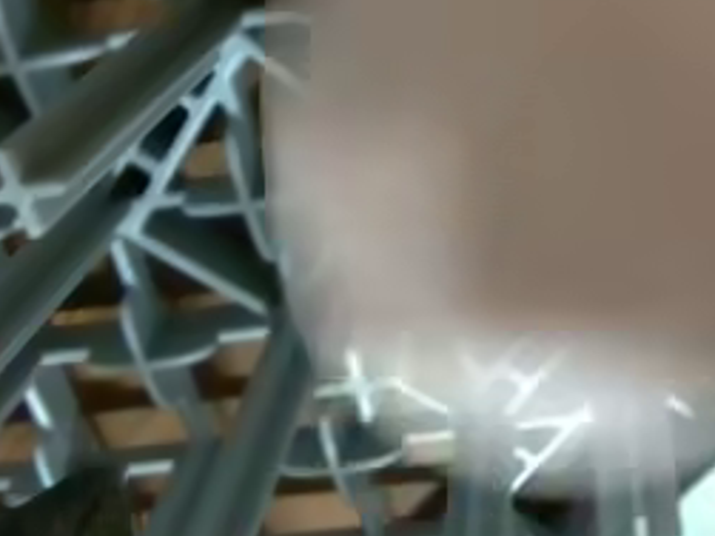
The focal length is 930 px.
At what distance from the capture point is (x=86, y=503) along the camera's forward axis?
9.4cm

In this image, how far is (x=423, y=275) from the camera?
0.419ft

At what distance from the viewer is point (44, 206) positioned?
0.132 m

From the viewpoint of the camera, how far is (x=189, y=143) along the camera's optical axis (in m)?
0.211

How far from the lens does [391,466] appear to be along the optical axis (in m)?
0.255

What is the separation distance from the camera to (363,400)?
236 mm

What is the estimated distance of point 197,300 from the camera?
237mm

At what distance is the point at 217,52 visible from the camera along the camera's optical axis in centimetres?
18.3

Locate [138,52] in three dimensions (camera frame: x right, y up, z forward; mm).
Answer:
(-37, 37, 167)

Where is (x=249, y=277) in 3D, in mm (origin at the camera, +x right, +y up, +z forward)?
(-24, -2, 227)

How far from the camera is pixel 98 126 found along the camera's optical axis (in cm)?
14.6

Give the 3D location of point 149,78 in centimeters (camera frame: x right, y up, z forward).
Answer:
(-3.4, 3.2, 16.2)

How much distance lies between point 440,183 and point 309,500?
0.161 meters
